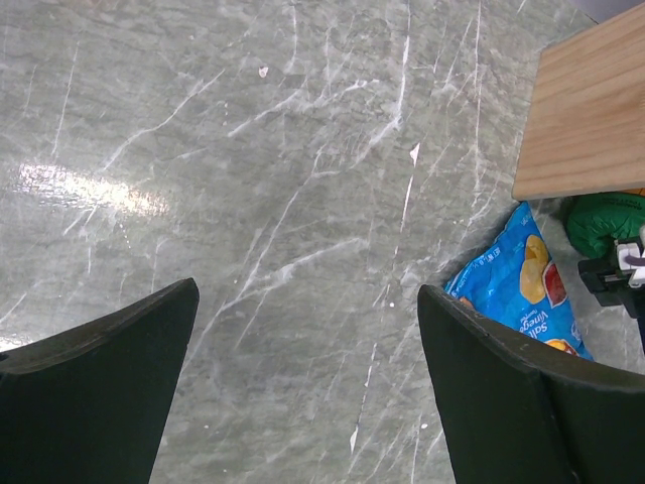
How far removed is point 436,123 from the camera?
0.434 meters

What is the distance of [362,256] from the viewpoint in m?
0.396

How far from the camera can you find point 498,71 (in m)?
0.471

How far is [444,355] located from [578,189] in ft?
1.257

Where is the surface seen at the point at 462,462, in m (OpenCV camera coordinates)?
(0.037, 0.057, 0.103)

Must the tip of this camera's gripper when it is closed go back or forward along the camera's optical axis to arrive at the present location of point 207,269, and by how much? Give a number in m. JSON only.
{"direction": "forward", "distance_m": 0.185}

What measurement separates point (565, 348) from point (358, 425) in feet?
0.899

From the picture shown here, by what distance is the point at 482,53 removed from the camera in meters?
0.461

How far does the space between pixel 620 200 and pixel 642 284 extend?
0.134 m

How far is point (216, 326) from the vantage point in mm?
338

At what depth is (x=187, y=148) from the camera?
1.074 feet

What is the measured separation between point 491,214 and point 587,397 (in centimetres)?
44.9

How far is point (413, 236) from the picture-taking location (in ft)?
1.383

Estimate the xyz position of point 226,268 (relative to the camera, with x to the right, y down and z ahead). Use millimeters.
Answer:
(-82, 21, 341)

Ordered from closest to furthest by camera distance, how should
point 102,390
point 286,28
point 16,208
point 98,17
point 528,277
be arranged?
1. point 102,390
2. point 16,208
3. point 98,17
4. point 286,28
5. point 528,277

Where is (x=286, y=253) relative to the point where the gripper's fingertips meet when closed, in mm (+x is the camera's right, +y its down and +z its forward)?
(-26, -9, 214)

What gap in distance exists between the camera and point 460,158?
448mm

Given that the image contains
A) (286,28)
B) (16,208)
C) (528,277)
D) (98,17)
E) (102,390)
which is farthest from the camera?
(528,277)

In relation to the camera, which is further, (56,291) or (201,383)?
(201,383)

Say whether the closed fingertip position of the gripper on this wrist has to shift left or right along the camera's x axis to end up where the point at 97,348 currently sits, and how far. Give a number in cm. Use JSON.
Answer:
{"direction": "left", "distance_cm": 4.3}

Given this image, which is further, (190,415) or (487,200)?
(487,200)

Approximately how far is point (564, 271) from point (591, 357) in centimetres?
11.3

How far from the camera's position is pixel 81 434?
0.261ft

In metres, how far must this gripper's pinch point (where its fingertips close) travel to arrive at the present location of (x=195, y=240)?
0.208

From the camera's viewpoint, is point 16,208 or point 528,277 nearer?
point 16,208

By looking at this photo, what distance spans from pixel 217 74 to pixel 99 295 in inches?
8.11

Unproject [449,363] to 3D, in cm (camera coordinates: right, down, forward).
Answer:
(3.7, 3.4, 11.2)
